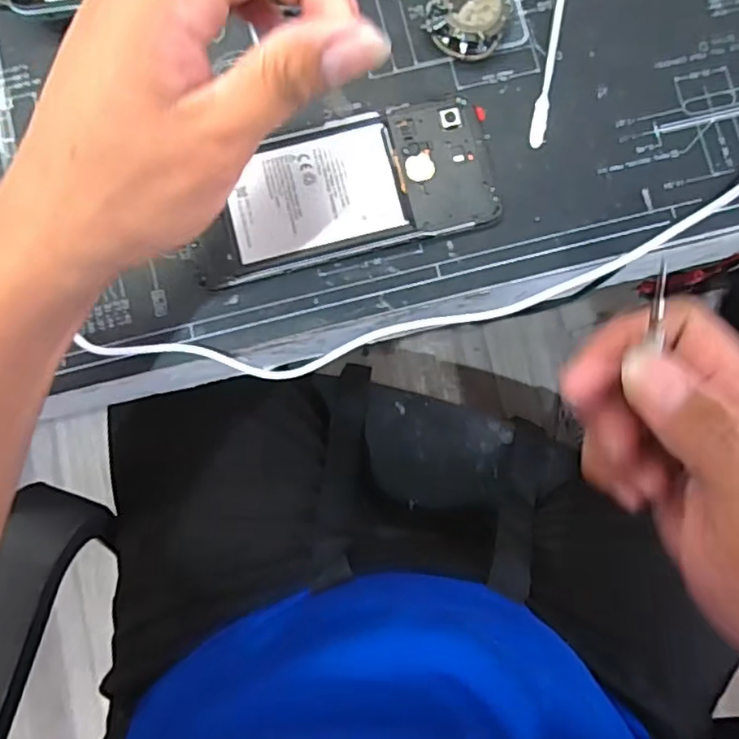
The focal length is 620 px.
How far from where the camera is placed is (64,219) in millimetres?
198

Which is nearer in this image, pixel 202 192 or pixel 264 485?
pixel 202 192

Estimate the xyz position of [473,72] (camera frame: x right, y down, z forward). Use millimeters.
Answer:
(56, -161, 324)

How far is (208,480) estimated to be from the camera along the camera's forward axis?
49.4 centimetres

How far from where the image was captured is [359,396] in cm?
61.4

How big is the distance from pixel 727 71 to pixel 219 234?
0.286 metres

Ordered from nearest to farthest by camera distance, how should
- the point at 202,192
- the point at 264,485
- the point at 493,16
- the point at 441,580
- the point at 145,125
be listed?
the point at 145,125 → the point at 202,192 → the point at 493,16 → the point at 441,580 → the point at 264,485

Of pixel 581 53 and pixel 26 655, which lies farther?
pixel 26 655

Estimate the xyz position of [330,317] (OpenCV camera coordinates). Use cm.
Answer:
(-2.0, -2.7, 32.0)

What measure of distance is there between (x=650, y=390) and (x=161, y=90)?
6.91 inches

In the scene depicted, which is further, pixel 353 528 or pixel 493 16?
pixel 353 528

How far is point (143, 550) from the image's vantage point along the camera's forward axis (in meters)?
0.489

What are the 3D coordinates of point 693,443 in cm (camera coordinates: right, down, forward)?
(9.8, 2.2, 18.5)

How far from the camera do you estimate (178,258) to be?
1.057ft

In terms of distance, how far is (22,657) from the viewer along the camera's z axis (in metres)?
0.418

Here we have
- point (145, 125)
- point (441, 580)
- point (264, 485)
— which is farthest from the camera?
point (264, 485)

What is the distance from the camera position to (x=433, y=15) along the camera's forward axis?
302 mm

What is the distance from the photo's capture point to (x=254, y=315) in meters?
0.319

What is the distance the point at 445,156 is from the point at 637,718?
1.286 feet

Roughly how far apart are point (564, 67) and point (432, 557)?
13.42 inches

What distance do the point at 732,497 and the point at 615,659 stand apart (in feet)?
1.066

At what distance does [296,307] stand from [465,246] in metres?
0.093

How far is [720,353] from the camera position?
0.646ft
